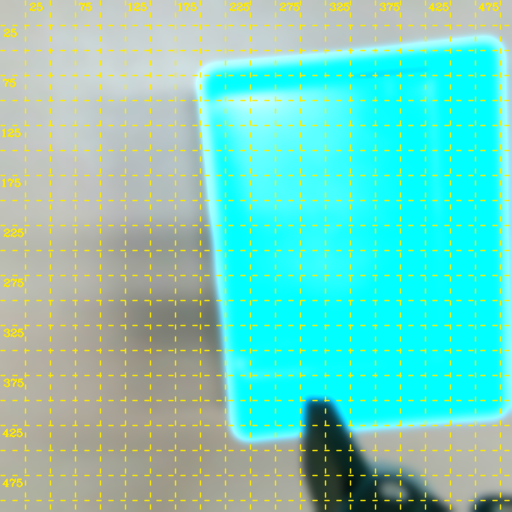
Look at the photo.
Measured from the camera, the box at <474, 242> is 484 millimetres away.
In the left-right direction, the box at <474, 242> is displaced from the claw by 274 millimetres right.
